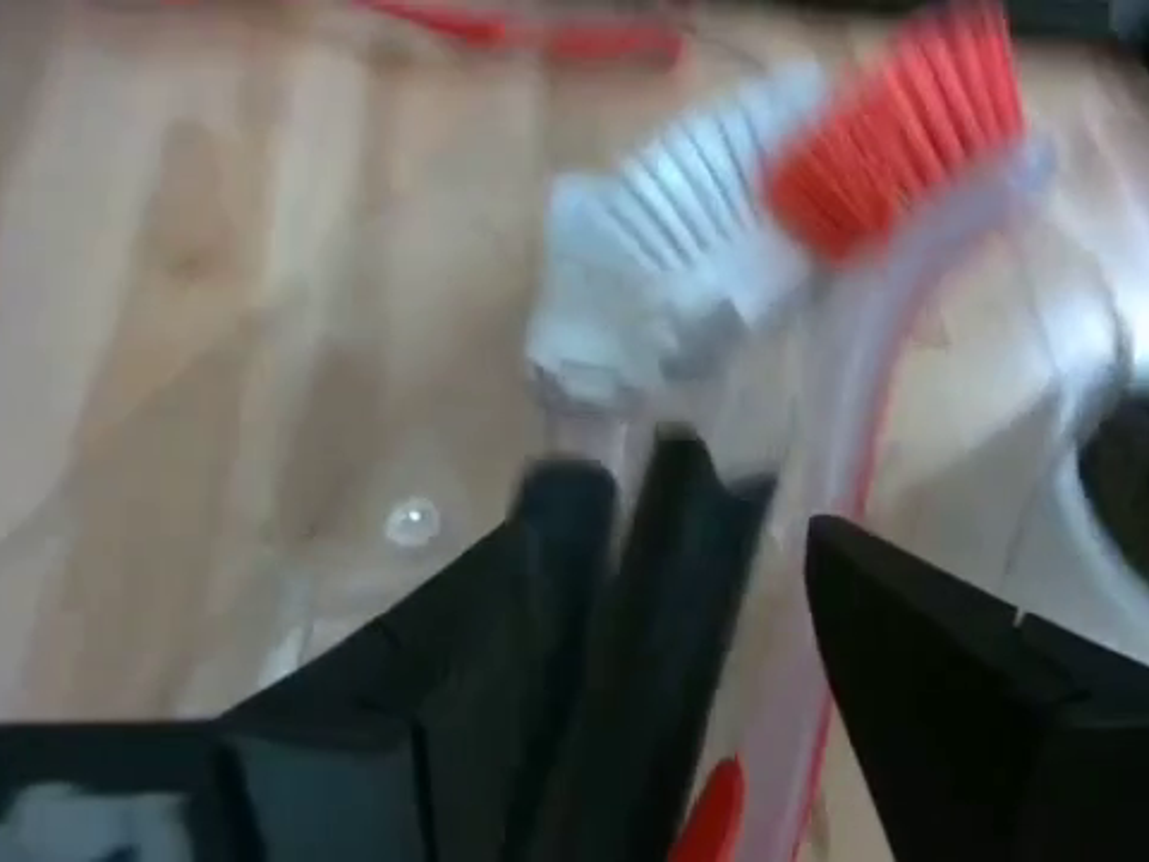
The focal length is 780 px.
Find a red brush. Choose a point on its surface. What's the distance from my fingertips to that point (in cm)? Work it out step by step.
Where the fingertips would meet: at (691, 560), depth ~ 10.9 cm
Red brush: at (925, 118), depth ~ 16.3 cm
Ahead = object depth - fingertip depth = 16.3 - 10.9 = 5.4 cm
Right of the fingertips ~ 5.5 cm
Down from the fingertips ~ -8.4 cm
Total distance = sqrt(ahead**2 + right**2 + down**2) = sqrt(5.4**2 + 5.5**2 + (-8.4)**2) = 11.4 cm
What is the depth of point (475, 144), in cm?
31.0
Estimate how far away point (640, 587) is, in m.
0.166
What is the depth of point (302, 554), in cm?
22.6
